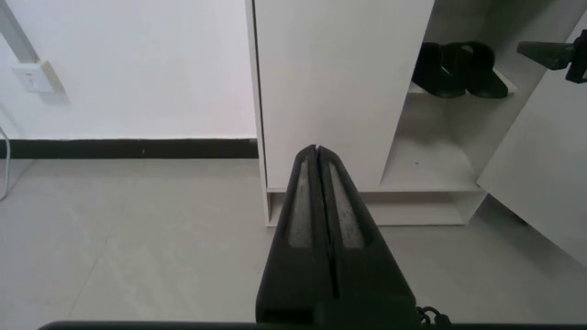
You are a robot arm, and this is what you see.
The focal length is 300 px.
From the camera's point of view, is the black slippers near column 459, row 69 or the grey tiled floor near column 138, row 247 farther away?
grey tiled floor
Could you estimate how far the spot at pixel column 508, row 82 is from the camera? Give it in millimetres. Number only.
450
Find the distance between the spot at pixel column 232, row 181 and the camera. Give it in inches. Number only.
26.6
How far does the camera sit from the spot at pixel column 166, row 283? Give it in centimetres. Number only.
51.6
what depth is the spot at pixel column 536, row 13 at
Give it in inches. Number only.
16.1
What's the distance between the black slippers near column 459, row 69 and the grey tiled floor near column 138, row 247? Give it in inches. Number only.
25.0
